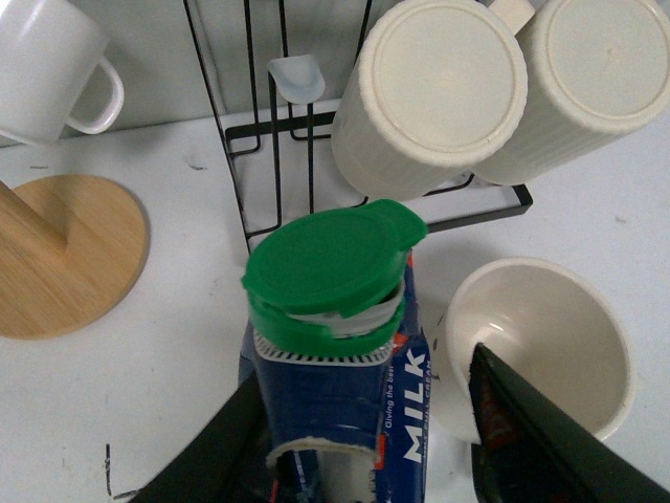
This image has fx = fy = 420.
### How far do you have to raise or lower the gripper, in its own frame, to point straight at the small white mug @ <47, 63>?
Move the gripper 52 mm up.

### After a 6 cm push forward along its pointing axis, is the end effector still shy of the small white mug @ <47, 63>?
Yes.

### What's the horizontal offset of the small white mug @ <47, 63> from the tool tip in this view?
Looks like 140 mm left.

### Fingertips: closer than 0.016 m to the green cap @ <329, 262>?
No.

